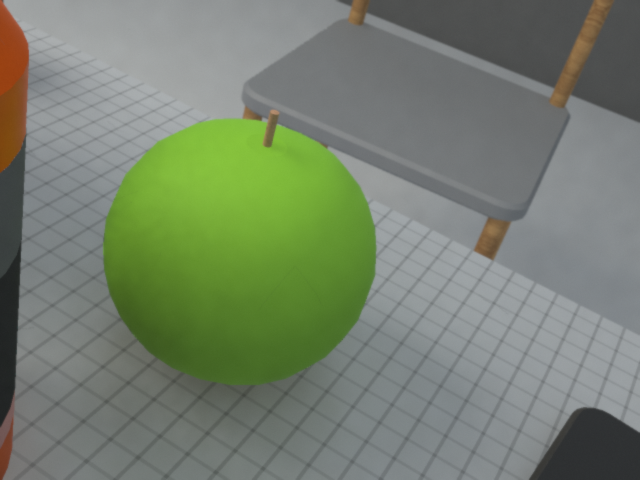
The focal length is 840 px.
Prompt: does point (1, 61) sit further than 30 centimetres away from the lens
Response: no

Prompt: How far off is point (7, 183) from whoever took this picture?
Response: 15.5 centimetres

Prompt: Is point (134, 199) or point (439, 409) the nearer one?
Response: point (134, 199)

